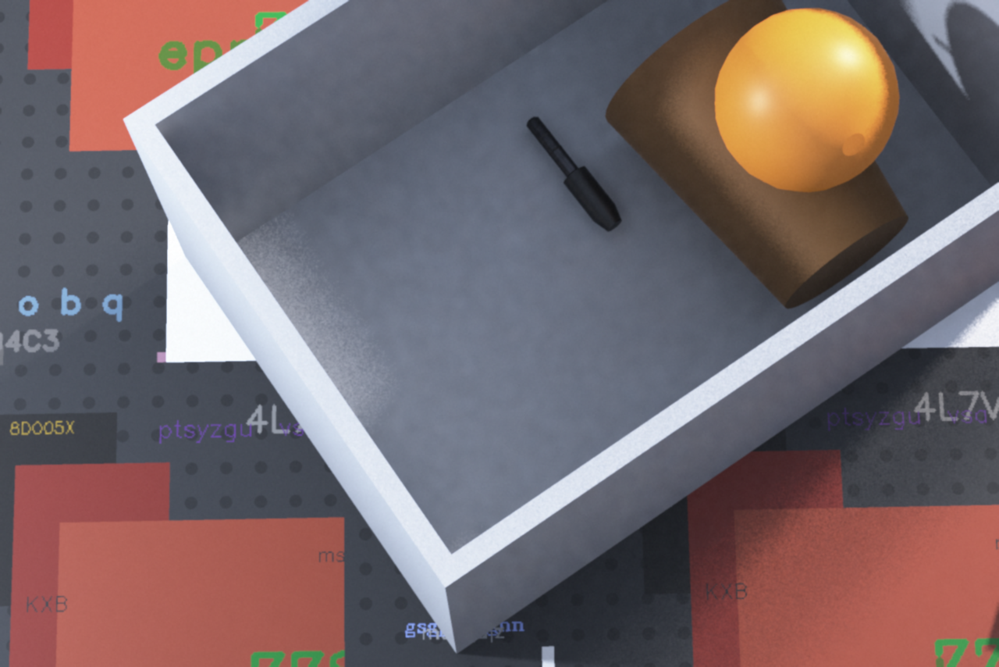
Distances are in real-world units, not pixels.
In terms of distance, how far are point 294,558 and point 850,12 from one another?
0.33m

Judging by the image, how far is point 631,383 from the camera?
1028 mm

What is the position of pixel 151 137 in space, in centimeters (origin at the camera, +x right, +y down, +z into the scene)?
(-12.1, -6.8, 87.9)

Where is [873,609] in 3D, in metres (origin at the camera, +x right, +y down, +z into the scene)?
(0.149, 0.110, 1.007)

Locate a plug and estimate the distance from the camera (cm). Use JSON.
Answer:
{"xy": [577, 180], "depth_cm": 103.8}

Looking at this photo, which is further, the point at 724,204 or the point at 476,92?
the point at 476,92

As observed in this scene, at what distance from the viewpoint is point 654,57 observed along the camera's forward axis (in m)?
0.98

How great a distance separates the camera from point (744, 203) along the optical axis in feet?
3.21

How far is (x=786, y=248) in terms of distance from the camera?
3.194ft

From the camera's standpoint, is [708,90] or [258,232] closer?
[708,90]

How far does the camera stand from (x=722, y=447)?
961 millimetres

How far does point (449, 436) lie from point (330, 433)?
136mm

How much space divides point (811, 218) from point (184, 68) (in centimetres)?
27.9

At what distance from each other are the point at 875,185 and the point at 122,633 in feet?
1.14

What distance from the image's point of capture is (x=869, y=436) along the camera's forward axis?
102.4 cm

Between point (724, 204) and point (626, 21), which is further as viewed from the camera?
point (626, 21)

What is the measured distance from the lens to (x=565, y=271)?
1.04m

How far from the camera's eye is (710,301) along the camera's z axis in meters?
1.04
